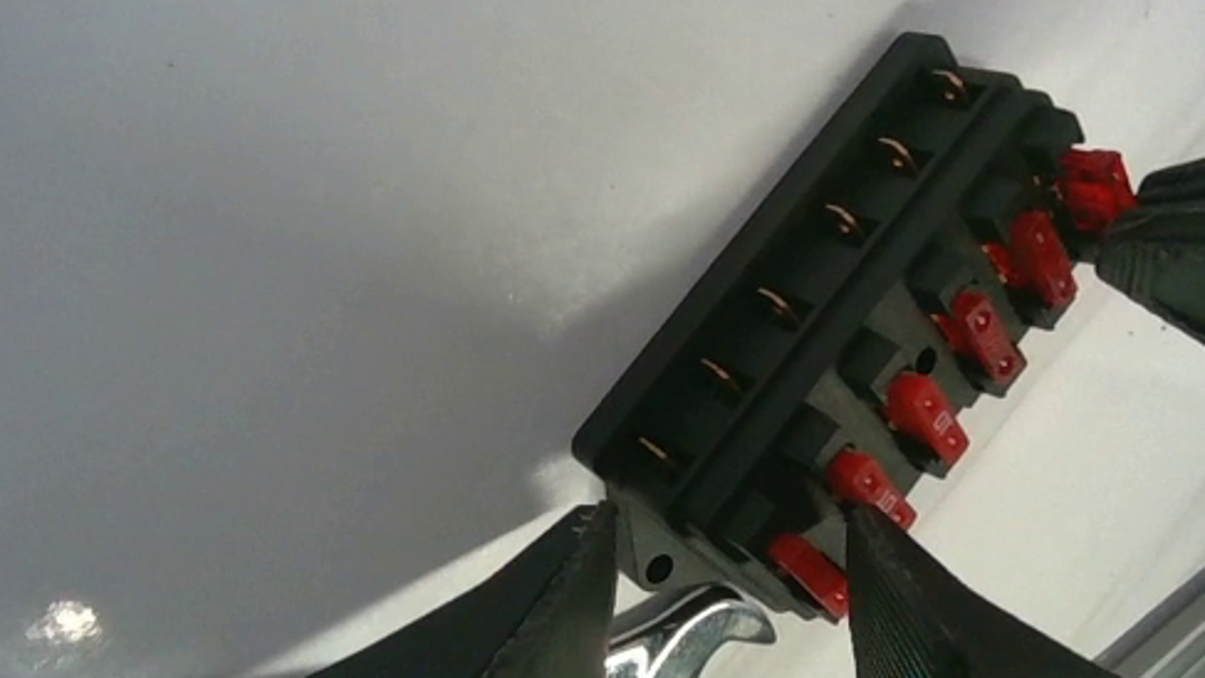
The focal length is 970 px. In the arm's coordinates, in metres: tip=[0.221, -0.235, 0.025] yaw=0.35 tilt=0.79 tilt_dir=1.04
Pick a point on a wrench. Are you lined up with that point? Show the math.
Wrench: pixel (656, 664)
Spot straight below the gripper: (690, 514)
Error right in the image ≈ 0.000 m
Error up in the image ≈ -0.036 m
Image right, in the arm's axes = (cos(yaw), sin(yaw)) = (cos(0.35), sin(0.35)) = (0.939, 0.343)
Image up, in the arm's axes = (-sin(yaw), cos(yaw)) = (-0.343, 0.939)
Move = error right × image right + error up × image up = 0.000 × (0.939, 0.343) + (-0.036) × (-0.343, 0.939) = (0.012, -0.034) m
Goal = tip + move = (0.221, -0.235) + (0.012, -0.034) = (0.233, -0.269) m
Length of the move = √(0.012² + (-0.034)²) = 0.036 m
Lined up (within 0.02 m)? 0.036 ≥ 0.02, so no
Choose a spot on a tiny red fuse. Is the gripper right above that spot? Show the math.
Tiny red fuse: pixel (919, 411)
Spot straight below the gripper: (690, 514)
Error right in the image ≈ 0.028 m
Error up in the image ≈ 0.016 m
Image right, in the arm's axes = (cos(yaw), sin(yaw)) = (cos(0.35), sin(0.35)) = (0.939, 0.343)
Image up, in the arm's axes = (-sin(yaw), cos(yaw)) = (-0.343, 0.939)
Move = error right × image right + error up × image up = 0.028 × (0.939, 0.343) + 0.016 × (-0.343, 0.939) = (0.021, 0.025) m
Goal = tip + move = (0.221, -0.235) + (0.021, 0.025) = (0.242, -0.210) m
Length of the move = √(0.021² + 0.025²) = 0.033 m
Lined up (within 0.02 m)? 0.033 ≥ 0.02, so no
